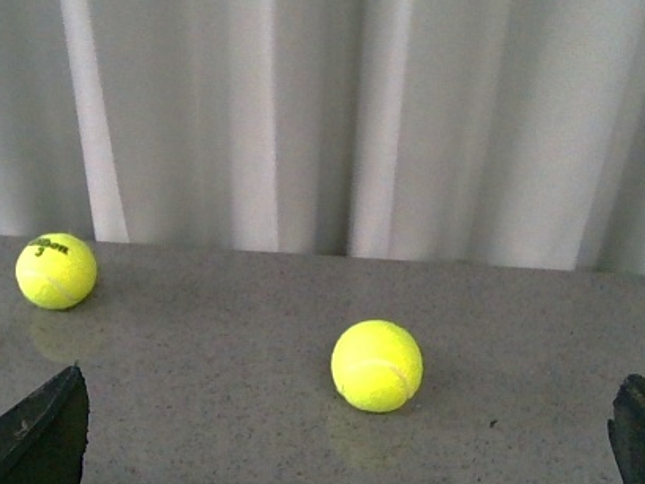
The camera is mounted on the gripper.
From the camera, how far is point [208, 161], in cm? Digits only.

66.0

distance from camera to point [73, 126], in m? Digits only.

0.634

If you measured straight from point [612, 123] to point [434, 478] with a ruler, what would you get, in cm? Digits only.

37.1

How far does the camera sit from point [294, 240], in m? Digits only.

0.678

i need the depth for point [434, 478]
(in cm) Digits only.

42.8

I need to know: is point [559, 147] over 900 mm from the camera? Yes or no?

No.

